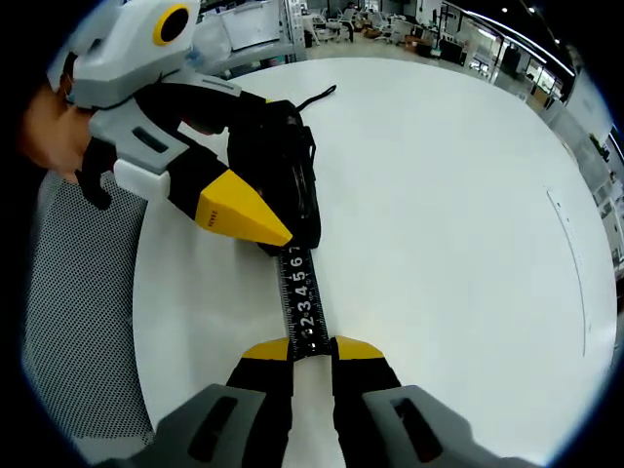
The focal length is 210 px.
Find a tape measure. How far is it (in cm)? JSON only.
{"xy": [302, 306], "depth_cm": 11.9}
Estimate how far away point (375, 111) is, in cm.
22.0
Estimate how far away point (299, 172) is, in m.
0.104
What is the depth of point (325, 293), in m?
0.137
